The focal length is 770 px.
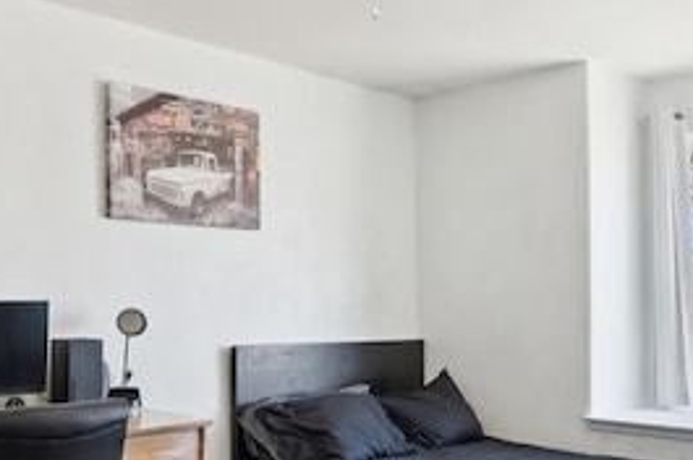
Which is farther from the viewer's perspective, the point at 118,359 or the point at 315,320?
the point at 315,320

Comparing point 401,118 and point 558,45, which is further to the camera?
point 401,118

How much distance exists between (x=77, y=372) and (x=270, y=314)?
52.3 inches

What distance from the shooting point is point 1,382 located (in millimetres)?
2669

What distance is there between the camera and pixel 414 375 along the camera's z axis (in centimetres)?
476

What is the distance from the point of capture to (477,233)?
473 centimetres

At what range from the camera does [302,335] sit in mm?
4156

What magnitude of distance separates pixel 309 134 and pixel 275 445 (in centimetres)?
172

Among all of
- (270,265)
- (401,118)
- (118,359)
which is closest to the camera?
(118,359)

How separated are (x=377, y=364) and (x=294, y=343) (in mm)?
658

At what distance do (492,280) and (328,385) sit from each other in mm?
1157

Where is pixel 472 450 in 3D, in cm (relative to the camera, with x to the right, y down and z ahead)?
(62, 114, 405)

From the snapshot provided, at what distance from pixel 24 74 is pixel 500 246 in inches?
110

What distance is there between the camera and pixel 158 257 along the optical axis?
3481 mm

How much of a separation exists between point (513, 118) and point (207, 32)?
1875 mm

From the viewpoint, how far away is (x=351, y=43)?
3.89 metres

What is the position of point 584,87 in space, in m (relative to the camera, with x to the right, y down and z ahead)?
(1.17, -0.71, 4.37)

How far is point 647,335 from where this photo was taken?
4641mm

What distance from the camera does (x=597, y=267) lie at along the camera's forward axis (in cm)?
433

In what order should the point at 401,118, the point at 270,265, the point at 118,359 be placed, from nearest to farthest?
the point at 118,359, the point at 270,265, the point at 401,118

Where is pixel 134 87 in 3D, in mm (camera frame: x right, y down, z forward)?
(-966, -640, 3429)

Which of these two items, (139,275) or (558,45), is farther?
(558,45)

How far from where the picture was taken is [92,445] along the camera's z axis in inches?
80.8
